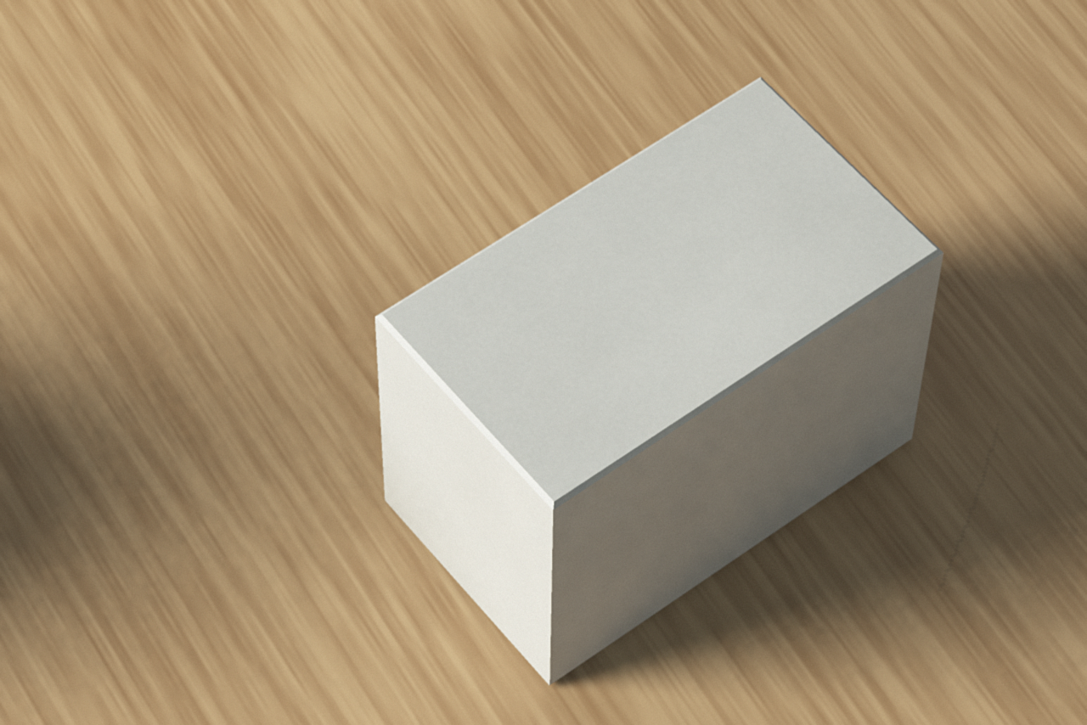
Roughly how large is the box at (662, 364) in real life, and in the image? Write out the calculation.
Physical span ≈ 10.2 cm
Edges: (415, 533), (895, 206)
Apparent span = √((895 - 415)² + (533 - 206)²) = 581 px
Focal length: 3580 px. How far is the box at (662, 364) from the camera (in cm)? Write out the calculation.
Distance from the camera = focal length · physical span / apparent span = 3580 · 10.2 / 581 = 62.9 cm
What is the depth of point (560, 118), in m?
0.681
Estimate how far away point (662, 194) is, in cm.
59.8
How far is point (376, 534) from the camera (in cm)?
62.8
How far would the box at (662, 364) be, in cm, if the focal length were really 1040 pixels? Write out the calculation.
Distance from the camera = focal length · physical span / apparent span = 1040 · 10.2 / 581 = 18.3 cm
